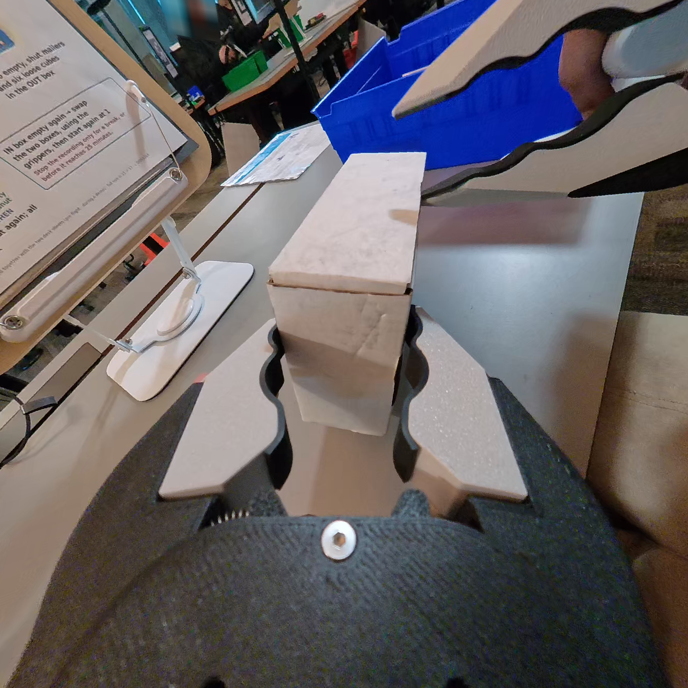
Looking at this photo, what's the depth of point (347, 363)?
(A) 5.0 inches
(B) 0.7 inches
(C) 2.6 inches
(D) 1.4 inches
A
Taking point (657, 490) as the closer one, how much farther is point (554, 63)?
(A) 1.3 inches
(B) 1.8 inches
B
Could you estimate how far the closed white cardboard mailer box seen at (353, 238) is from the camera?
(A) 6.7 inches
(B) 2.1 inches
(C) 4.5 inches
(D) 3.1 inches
C
